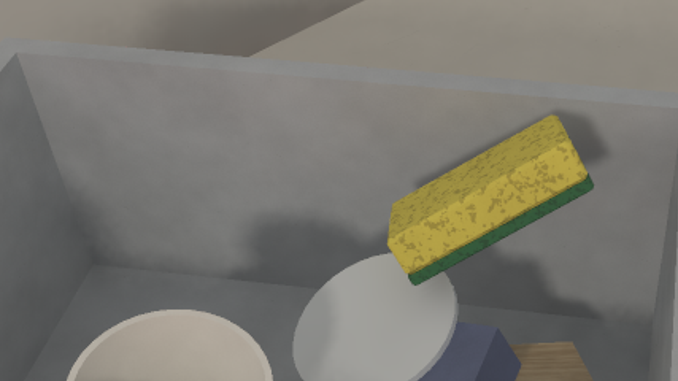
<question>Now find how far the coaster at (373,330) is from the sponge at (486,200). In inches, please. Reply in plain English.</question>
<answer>In the real scene, the sponge at (486,200) and the coaster at (373,330) are separated by 3.6 inches, point to point.</answer>
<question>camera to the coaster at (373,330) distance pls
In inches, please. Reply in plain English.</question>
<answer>The camera is separated from the coaster at (373,330) by 21.4 inches.</answer>
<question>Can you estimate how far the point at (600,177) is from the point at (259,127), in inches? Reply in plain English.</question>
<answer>From the point at (259,127) to the point at (600,177) it is 7.7 inches.</answer>
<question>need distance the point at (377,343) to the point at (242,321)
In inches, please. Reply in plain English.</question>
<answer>The real-world distance between the point at (377,343) and the point at (242,321) is approximately 7.2 inches.</answer>
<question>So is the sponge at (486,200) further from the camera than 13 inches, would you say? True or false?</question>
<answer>true</answer>
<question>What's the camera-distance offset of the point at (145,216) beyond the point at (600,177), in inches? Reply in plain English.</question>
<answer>How much farther the point at (145,216) is than the point at (600,177) from the camera: 4.5 inches.</answer>
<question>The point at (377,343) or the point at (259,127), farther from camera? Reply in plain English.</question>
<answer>Of the point at (377,343) and the point at (259,127), the one farther from the camera is the point at (259,127).</answer>
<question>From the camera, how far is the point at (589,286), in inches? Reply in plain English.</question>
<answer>The point at (589,286) appears at a camera distance of 25.7 inches.</answer>
